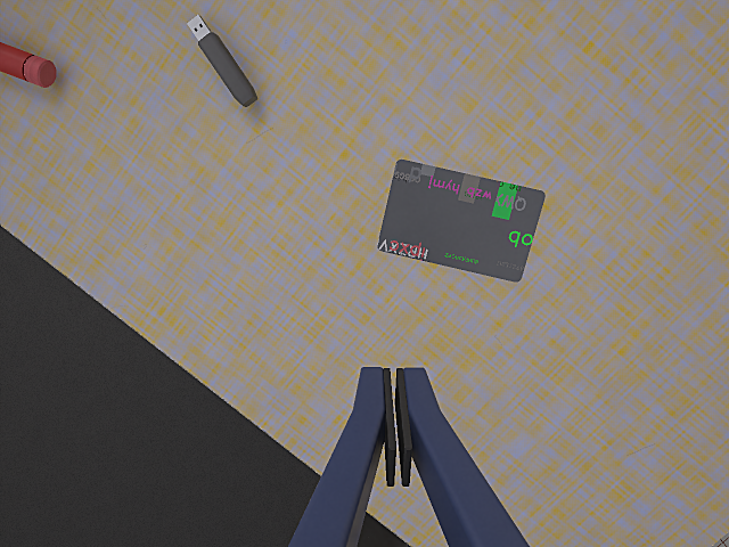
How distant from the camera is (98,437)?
4.182 ft

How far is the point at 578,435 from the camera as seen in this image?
0.323 metres

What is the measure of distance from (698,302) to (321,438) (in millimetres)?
238

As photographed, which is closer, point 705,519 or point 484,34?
point 484,34

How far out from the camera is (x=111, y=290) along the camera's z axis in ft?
1.082

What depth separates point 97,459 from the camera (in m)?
1.287

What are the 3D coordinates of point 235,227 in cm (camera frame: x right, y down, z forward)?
(-7.7, -2.8, 31.5)

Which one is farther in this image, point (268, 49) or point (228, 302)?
point (228, 302)

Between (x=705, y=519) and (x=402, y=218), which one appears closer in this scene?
(x=402, y=218)

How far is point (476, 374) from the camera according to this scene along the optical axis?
12.63 inches

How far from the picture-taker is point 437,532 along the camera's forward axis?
1.129 ft

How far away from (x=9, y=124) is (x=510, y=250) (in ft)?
1.001

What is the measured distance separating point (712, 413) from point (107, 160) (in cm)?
39.0

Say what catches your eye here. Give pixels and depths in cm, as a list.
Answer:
- card (460, 220): 30.3 cm
- plug (222, 62): 28.5 cm

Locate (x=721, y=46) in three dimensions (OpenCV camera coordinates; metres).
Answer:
(0.186, -0.118, 0.275)

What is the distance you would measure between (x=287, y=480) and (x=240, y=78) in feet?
3.754

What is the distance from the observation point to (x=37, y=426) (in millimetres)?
1283

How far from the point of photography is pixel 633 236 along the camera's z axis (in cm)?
29.7
